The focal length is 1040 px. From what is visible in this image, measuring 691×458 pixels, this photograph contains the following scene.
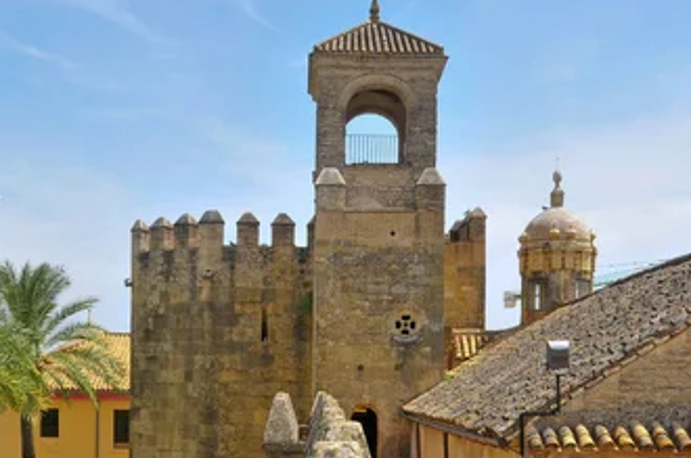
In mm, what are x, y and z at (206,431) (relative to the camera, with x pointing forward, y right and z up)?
(19535, -2599, -3777)

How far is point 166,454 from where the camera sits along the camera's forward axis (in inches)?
798

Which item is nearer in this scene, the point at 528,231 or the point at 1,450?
the point at 528,231

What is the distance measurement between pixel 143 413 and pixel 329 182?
20.4 ft

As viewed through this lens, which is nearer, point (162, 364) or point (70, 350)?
point (162, 364)

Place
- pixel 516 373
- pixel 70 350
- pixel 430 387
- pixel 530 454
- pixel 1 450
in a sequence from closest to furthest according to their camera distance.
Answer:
pixel 530 454 → pixel 516 373 → pixel 430 387 → pixel 70 350 → pixel 1 450

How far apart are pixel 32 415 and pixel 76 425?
9729 mm

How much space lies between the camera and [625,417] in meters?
9.42

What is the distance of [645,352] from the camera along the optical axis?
9.56 metres

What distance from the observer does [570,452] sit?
9.00 m

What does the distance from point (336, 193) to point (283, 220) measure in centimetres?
151

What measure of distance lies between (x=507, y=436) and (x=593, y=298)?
9.44m

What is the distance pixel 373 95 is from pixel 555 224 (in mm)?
6605

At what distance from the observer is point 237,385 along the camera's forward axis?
64.3ft

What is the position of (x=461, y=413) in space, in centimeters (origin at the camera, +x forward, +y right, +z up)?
(1237, 135, -214)

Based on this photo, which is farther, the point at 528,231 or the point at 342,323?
the point at 528,231

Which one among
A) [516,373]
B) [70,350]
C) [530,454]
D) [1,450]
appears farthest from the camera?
[1,450]

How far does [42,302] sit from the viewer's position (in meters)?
25.6

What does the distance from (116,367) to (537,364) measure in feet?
52.1

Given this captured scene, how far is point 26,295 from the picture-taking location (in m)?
25.4

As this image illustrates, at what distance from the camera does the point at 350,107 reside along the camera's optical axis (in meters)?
21.8

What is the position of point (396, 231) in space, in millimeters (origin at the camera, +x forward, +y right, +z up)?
(19066, 927, -33)

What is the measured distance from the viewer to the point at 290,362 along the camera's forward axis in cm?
1972
